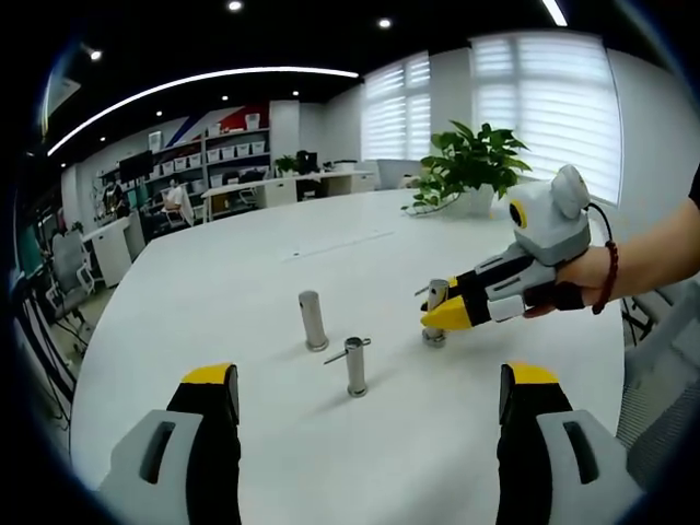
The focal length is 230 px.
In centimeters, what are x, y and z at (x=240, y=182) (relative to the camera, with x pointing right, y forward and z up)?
(-189.6, 301.6, 129.0)

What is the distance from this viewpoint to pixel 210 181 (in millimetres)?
3782

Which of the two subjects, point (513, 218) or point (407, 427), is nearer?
point (407, 427)

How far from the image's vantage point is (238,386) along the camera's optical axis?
0.586 feet

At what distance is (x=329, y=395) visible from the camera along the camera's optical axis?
18.1 cm

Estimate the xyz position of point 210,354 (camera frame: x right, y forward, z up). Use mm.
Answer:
(-176, 209, -102)

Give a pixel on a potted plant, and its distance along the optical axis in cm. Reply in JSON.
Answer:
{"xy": [471, 163], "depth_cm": 66.1}

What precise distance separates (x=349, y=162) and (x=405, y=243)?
11.599ft

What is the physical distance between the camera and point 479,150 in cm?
65.6

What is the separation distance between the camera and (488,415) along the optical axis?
148mm

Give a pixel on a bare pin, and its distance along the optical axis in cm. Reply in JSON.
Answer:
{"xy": [313, 319], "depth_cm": 21.6}

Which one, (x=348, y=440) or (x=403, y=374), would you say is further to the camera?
(x=403, y=374)

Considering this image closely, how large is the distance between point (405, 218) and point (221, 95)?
211.61 inches

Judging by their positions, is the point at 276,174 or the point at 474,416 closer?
the point at 474,416

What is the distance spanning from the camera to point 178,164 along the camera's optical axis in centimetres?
324.3

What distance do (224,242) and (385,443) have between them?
615 mm

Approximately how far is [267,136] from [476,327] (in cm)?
542.3

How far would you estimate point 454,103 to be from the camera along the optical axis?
221.0cm

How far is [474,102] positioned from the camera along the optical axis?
6.511ft
